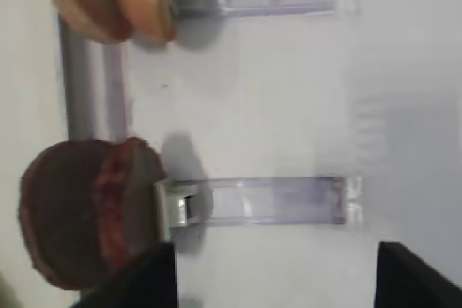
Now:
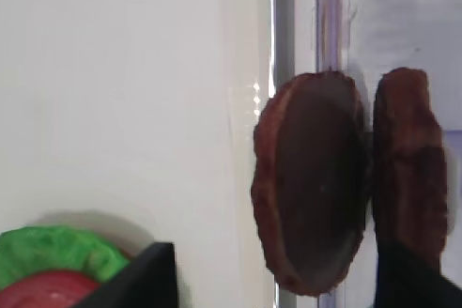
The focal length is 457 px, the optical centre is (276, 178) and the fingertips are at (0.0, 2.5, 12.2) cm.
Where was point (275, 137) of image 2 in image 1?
[29, 180]
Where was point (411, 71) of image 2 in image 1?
[132, 140]
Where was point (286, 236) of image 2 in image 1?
[42, 245]
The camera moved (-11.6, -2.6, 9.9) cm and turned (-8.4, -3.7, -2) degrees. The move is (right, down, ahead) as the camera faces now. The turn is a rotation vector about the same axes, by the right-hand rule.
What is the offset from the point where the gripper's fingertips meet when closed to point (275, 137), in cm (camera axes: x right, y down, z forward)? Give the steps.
In image 1: (29, 180)
Lens distortion: small
Without the rotation = (29, 180) rotated by (8.4, 3.7, 2) degrees = (65, 106)
Shift in x = 65 - 275 = -210 px
Pixels from centre = 65 - 276 = -211 px
Depth = (focal length · move right - pixels from centre · move ahead) / shift = (457 · (-11.6) - (-211) · 9.9) / (-210) = (-5301.2 - (-2088.9)) / (-210) = -3212.3 / (-210) = 15.3 cm
Right of the camera = (x - centre x) · depth / focal length = (275 - 276) · 15.3 / 457 = 0.0 cm
Down from the camera = (y - centre y) · depth / focal length = (137 - 178) · 15.3 / 457 = -1.4 cm
Offset = (right, down, depth) - fingertips = (0.0, -1.4, 15.3) - (0.0, 2.5, 12.2) = (0.0, -3.9, 3.1) cm
If I closed now, would that point be between the fingertips? no
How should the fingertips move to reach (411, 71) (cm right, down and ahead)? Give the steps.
In image 1: (132, 140)
Lens distortion: small
Without the rotation = (132, 140) rotated by (8.4, 3.7, 2) degrees = (163, 68)
Shift in x = 163 - 411 = -248 px
Pixels from centre = 163 - 276 = -113 px
Depth = (focal length · move right - pixels from centre · move ahead) / shift = (457 · (-11.6) - (-113) · 9.9) / (-248) = (-5301.2 - (-1118.7)) / (-248) = -4182.5 / (-248) = 16.9 cm
Right of the camera = (x - centre x) · depth / focal length = (411 - 276) · 16.9 / 457 = 5.0 cm
Down from the camera = (y - centre y) · depth / focal length = (71 - 178) · 16.9 / 457 = -4.0 cm
Offset = (right, down, depth) - fingertips = (5.0, -4.0, 16.9) - (0.0, 2.5, 12.2) = (5.0, -6.5, 4.7) cm
If I closed now, would that point be between the fingertips? no
